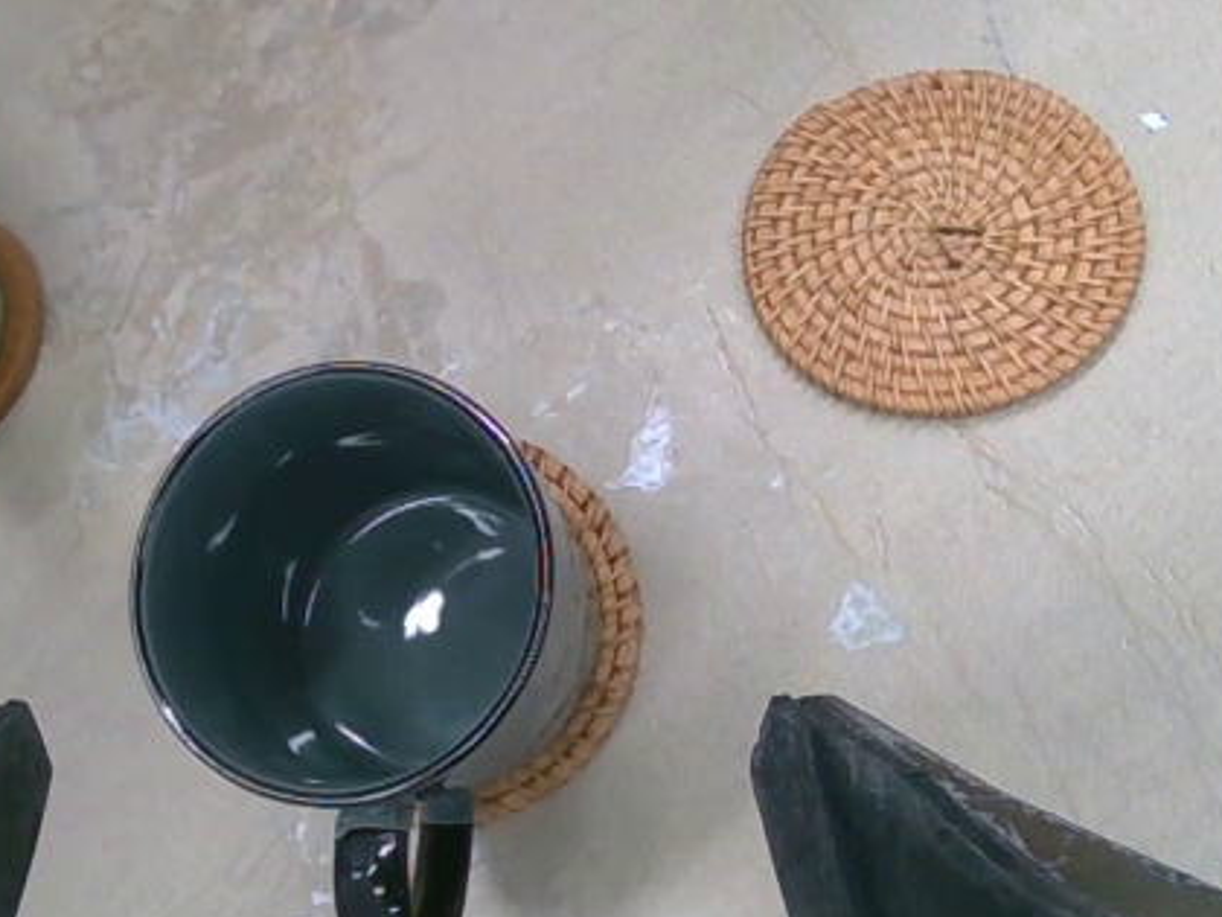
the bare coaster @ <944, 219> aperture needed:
0.099 m.
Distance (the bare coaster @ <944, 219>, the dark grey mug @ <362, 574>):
0.179 m.
